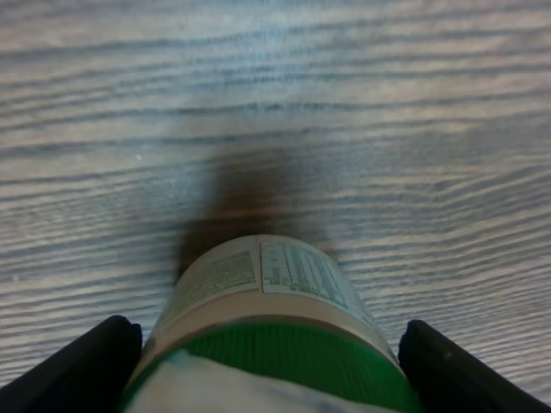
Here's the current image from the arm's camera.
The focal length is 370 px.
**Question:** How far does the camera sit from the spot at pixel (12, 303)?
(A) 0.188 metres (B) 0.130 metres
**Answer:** (B) 0.130 metres

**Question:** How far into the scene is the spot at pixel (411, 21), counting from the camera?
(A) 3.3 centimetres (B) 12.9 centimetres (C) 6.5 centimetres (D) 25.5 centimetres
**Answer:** (B) 12.9 centimetres

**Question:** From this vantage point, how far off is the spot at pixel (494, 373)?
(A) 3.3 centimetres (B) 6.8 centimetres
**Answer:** (B) 6.8 centimetres

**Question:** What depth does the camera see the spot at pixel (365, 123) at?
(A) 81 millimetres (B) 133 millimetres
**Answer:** (B) 133 millimetres

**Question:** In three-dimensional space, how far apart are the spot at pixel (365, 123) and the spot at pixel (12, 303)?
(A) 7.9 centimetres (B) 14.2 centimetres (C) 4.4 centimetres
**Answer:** (B) 14.2 centimetres

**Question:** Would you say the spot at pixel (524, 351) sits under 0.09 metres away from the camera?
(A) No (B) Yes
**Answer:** (A) No

